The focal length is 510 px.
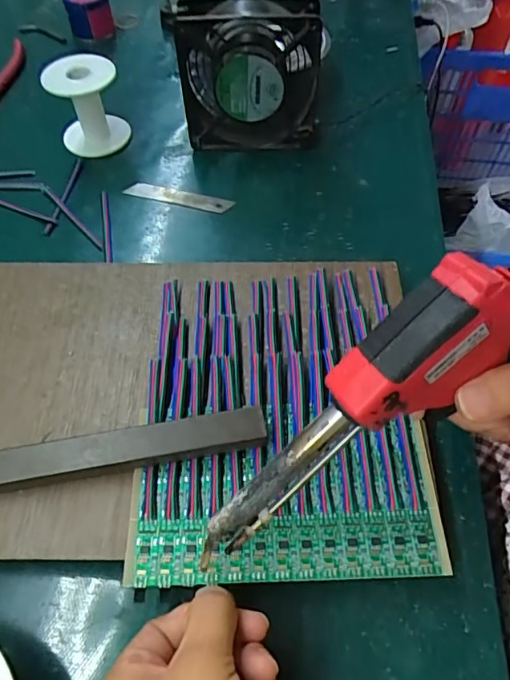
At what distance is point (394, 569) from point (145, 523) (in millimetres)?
132

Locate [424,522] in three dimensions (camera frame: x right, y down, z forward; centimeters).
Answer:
(9.0, 9.7, 26.8)

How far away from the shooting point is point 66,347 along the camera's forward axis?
0.333 metres

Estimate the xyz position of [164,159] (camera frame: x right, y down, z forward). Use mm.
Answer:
(-87, -174, 489)

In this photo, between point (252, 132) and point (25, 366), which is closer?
point (25, 366)

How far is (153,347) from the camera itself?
1.087 feet

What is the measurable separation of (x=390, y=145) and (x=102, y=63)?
0.279 metres

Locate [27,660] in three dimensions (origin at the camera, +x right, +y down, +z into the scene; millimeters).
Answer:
(-121, 171, 270)

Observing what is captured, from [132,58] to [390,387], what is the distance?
543 millimetres

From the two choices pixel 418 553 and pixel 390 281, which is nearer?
pixel 418 553

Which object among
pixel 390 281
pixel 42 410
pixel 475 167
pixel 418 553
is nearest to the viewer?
pixel 418 553

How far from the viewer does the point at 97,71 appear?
45.7 centimetres

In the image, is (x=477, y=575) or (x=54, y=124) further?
(x=54, y=124)

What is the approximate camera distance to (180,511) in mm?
275

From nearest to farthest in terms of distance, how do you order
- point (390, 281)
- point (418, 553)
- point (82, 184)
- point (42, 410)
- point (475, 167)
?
point (418, 553)
point (42, 410)
point (390, 281)
point (82, 184)
point (475, 167)

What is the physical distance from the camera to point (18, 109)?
1.744 feet

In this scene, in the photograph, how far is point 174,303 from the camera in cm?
33.9

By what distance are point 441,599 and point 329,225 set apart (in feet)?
0.963

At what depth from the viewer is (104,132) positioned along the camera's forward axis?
502mm

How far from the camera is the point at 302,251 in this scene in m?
0.426

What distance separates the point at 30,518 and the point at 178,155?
1.170ft

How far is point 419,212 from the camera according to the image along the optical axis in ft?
1.491

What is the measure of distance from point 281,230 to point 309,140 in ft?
0.381
